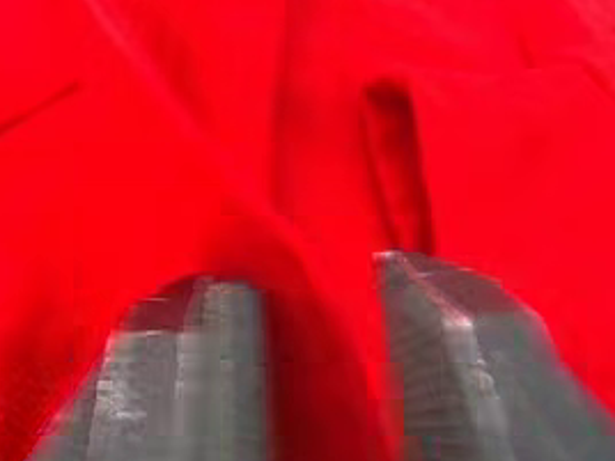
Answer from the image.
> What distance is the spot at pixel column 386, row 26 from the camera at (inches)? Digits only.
6.1
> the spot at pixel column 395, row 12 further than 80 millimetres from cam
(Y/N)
Y.
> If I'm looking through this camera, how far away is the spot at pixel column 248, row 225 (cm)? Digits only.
10.0
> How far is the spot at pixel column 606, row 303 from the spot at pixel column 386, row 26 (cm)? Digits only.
5.8
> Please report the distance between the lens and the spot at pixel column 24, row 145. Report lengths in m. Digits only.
0.106
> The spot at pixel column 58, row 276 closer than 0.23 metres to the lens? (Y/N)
Y.
